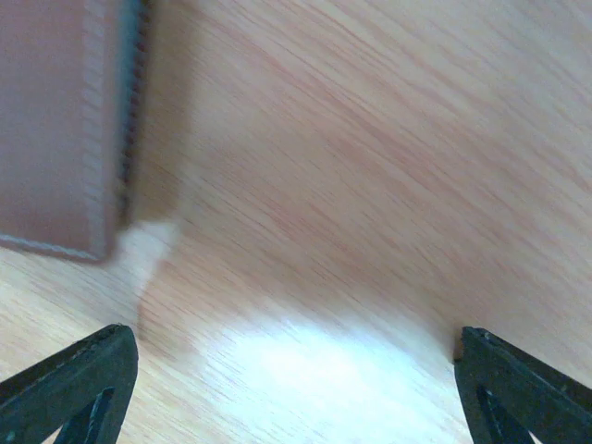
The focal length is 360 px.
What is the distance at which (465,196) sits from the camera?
0.284 feet

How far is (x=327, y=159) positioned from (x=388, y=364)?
2.32 inches

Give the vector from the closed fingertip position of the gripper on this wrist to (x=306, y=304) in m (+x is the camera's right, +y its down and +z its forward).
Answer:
(0.003, -0.011, 0.002)

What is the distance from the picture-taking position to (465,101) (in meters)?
0.08

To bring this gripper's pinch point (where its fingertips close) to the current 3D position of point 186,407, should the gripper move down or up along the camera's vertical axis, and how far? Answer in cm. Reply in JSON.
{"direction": "down", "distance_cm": 2.3}

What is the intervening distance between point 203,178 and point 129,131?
0.070 feet

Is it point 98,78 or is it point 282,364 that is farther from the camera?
point 282,364

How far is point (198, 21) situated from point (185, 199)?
0.136 ft

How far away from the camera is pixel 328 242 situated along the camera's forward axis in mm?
92

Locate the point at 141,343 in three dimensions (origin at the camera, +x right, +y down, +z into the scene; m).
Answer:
(-0.044, 0.036, 0.104)

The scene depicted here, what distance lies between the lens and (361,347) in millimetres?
99

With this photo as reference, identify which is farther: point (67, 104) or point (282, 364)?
point (282, 364)

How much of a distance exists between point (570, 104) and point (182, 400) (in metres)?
0.13

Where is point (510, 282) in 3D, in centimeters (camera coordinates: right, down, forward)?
(5.5, 1.6, 9.1)

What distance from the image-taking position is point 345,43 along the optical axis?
8.0 centimetres

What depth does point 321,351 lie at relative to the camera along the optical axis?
100mm

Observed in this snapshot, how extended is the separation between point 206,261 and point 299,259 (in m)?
0.02

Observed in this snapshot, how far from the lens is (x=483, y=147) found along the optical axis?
0.274 ft

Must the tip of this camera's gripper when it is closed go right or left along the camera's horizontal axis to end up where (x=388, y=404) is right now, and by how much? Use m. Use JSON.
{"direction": "right", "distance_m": 0.027}

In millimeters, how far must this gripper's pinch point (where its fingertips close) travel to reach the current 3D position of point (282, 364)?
11

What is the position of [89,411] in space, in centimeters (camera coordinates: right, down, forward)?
(-4.7, 4.4, 8.2)

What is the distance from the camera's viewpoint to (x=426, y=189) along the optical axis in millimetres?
87

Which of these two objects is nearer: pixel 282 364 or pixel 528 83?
pixel 528 83

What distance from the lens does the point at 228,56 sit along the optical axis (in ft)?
0.27

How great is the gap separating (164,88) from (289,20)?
33 mm
